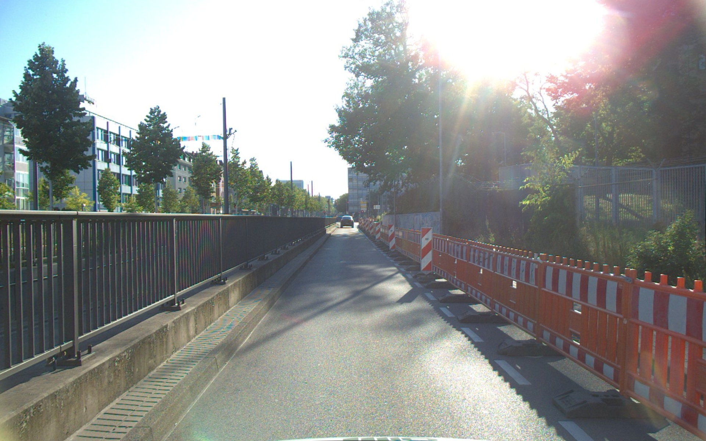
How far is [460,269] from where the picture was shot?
12097 mm

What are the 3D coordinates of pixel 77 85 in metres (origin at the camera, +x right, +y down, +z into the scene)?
(-8.42, -3.77, 17.78)

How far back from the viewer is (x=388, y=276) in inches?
632

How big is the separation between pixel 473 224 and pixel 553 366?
24.1 metres

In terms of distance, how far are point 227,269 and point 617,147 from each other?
34638 millimetres

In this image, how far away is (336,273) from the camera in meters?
16.5

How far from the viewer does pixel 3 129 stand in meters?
71.9

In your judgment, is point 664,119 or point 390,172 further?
point 390,172

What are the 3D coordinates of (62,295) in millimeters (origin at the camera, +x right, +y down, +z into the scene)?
(-1982, 501, 3969)

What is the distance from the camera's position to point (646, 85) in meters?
34.3

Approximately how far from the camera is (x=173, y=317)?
6.03 metres

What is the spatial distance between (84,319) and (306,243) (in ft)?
70.4

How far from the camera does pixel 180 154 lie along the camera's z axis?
91.4 ft

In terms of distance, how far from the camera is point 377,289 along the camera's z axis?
13.1 m

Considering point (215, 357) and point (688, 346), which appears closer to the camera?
point (688, 346)

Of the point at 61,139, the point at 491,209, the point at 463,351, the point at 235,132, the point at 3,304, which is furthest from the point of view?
the point at 235,132

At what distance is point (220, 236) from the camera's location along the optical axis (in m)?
8.99

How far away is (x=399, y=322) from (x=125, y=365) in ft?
16.7

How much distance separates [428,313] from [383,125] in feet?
137

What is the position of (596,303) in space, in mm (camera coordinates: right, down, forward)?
(2239, 779, 5589)

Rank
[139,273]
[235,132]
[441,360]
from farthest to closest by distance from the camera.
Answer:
[235,132]
[441,360]
[139,273]

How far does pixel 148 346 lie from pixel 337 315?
470 centimetres

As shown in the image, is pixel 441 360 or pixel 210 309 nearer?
pixel 441 360
